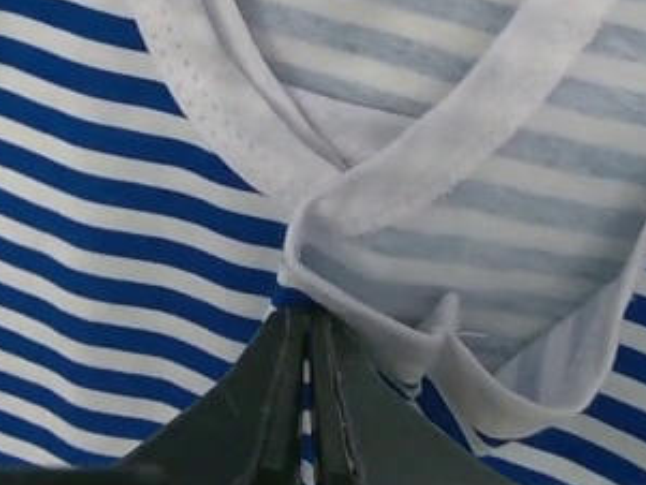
[request] Range to point (189,149) in centimetres?
[reply] 15.3 cm
[request] How far back from the lens is point (634,318) in centimetres?
[reply] 14.8 cm
[request] Given 30 cm, is point (61,138) nearer the camera than that?
[reply] yep
[request] What depth does the camera see point (644,453) at in centimetres?
[reply] 15.8 cm
